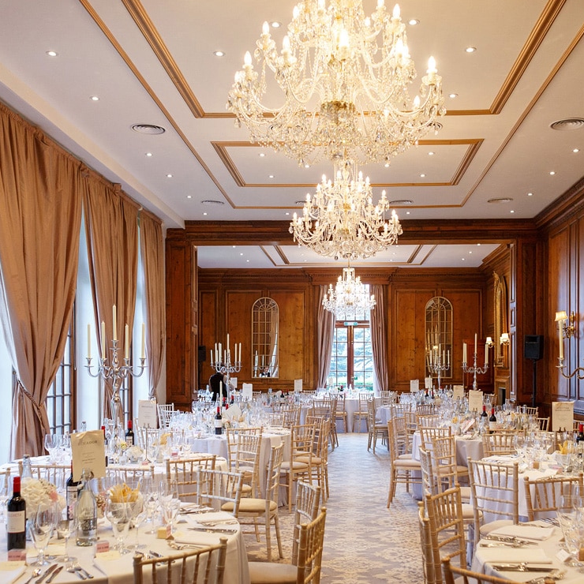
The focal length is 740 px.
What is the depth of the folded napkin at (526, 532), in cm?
399.4
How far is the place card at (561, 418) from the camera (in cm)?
626.6
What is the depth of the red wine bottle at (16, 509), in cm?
360.9
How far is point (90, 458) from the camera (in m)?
3.994
